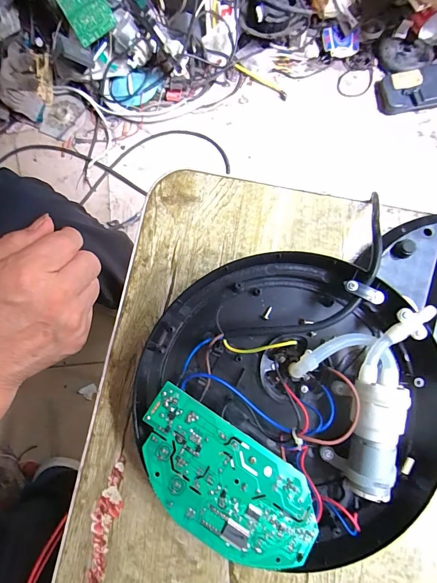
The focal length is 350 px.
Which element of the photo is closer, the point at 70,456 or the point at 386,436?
the point at 386,436

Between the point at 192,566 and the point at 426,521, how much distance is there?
0.186 m

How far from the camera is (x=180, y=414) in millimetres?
249

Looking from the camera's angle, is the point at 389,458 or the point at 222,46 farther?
the point at 222,46

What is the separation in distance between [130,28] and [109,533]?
3.183ft

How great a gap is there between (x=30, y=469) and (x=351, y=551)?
27.14 inches

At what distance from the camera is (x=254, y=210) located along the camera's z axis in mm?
336

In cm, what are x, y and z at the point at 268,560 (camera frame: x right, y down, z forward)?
(3.3, 18.3, 23.5)

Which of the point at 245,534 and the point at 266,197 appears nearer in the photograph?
the point at 245,534

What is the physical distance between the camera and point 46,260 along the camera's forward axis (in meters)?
0.245

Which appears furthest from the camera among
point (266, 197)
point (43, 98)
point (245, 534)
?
point (43, 98)

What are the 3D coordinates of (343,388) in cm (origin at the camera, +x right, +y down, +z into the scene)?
(9.3, 7.4, 26.7)

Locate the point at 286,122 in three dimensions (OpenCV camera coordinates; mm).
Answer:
(171, -434, 926)

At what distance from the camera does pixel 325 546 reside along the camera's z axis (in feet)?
0.823

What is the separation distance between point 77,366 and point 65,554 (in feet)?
1.708

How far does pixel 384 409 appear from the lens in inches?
9.34

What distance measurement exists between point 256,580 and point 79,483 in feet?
0.516

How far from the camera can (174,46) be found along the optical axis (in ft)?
2.841

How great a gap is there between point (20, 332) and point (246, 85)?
89.3 cm

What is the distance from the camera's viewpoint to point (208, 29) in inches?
34.01

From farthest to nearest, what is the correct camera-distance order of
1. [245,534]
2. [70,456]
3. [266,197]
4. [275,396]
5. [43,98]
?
[43,98], [70,456], [266,197], [275,396], [245,534]

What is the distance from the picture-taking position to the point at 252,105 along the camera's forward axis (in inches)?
35.96

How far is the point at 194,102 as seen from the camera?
89.0 centimetres
